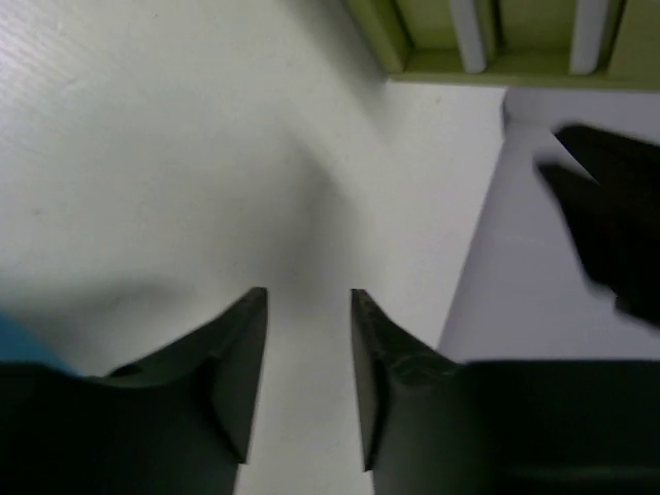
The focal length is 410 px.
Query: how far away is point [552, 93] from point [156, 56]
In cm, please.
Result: about 74.5 centimeters
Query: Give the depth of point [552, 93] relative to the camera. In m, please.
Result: about 0.701 meters
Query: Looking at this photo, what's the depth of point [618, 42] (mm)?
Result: about 204 millimeters
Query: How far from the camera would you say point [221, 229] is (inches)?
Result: about 8.2 inches
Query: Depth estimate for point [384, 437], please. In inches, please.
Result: about 2.5 inches
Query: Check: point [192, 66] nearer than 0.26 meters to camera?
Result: yes
